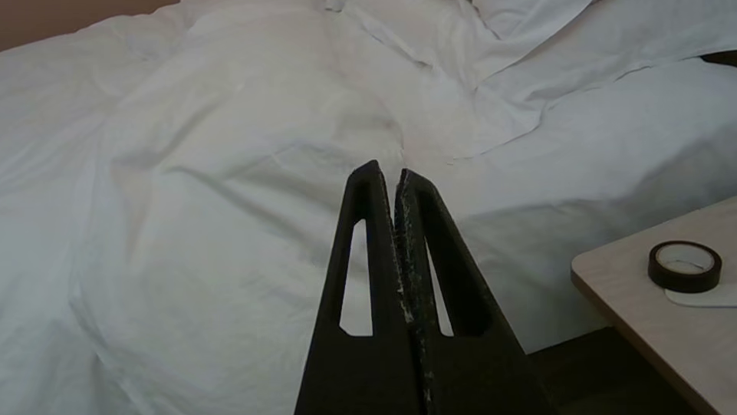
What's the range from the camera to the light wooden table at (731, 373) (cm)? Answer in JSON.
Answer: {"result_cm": 37.4}
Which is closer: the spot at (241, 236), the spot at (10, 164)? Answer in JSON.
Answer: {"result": "spot at (241, 236)"}
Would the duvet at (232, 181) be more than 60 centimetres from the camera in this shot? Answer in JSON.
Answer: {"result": false}
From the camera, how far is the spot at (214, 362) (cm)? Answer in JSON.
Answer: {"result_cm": 40.5}
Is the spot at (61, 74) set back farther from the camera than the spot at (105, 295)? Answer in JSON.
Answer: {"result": true}
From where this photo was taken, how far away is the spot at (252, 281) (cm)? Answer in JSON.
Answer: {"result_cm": 42.4}
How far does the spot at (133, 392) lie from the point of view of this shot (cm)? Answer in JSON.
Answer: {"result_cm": 41.4}
